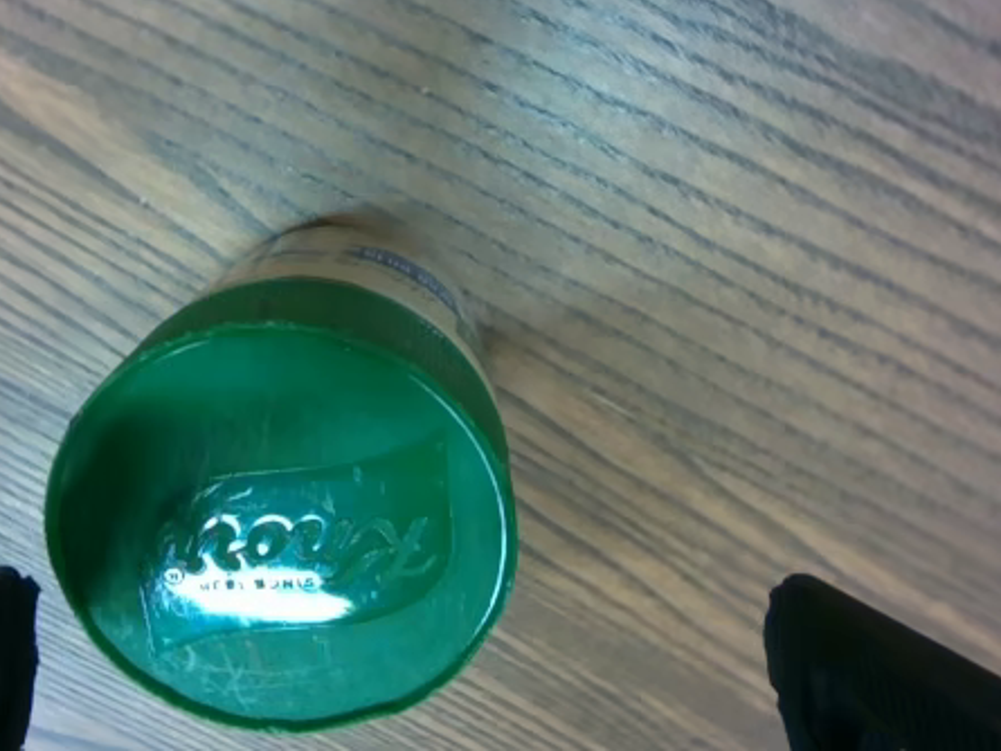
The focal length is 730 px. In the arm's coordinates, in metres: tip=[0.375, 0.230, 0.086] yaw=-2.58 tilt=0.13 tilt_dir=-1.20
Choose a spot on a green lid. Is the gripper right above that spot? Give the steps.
Green lid: pixel (282, 511)
Spot straight below the gripper: (416, 587)
Error right in the image ≈ -0.018 m
Error up in the image ≈ 0.011 m
Image right, in the arm's axes = (cos(yaw), sin(yaw)) = (cos(-2.58), sin(-2.58)) = (-0.846, -0.533)
Image up, in the arm's axes = (-sin(yaw), cos(yaw)) = (0.533, -0.846)
Move = error right * image right + error up * image up = -0.018 * (-0.846, -0.533) + 0.011 * (0.533, -0.846) = (0.021, 0.000) m
New position = tip + move = (0.375, 0.230) + (0.021, 0.000) = (0.396, 0.230) m
Length of the move = sqrt(0.021^2 + 0.000^2) = 0.021 m
Lined up (within 0.02 m)? 0.021 >= 0.02, so no
